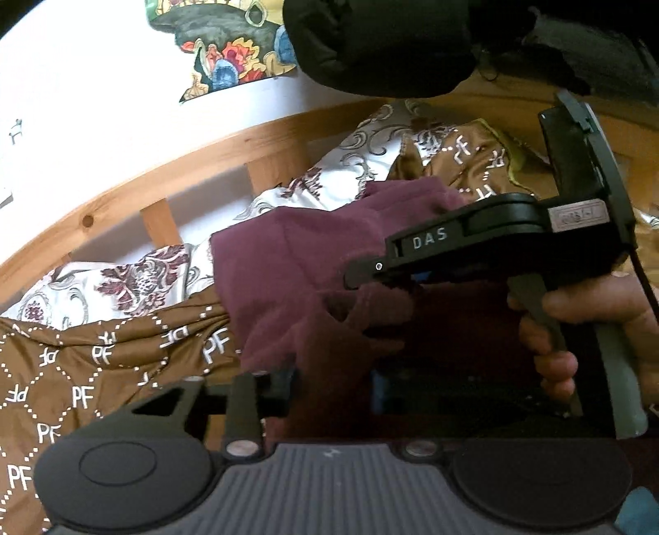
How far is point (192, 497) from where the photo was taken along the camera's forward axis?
4.1 centimetres

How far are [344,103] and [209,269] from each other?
39.4 centimetres

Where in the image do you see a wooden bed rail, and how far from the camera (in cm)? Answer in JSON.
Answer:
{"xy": [173, 165], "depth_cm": 39.0}

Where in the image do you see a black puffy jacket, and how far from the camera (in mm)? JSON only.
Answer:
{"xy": [383, 45], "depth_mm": 246}

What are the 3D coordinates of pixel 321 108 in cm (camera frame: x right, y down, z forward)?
(-2.0, -31.9, 48.6)

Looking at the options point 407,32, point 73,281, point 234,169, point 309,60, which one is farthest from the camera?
point 234,169

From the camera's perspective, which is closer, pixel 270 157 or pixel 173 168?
pixel 173 168

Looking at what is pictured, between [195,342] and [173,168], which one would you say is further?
[173,168]

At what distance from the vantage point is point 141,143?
39.5 cm

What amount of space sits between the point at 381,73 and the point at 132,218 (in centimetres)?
40.7

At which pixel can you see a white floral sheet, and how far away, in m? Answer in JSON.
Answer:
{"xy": [136, 280], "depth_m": 0.378}

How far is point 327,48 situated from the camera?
26.3 cm

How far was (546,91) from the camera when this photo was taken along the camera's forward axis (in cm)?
31.1

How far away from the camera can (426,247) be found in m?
0.132

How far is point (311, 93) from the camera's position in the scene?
0.519 meters

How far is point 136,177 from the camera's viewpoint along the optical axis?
1.195 ft

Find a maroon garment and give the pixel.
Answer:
(305, 268)

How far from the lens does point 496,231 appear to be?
0.104 meters

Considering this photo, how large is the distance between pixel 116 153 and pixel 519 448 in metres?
0.575

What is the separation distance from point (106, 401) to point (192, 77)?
50.4 centimetres

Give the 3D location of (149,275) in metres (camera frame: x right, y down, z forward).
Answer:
(-0.267, -0.015, 0.388)
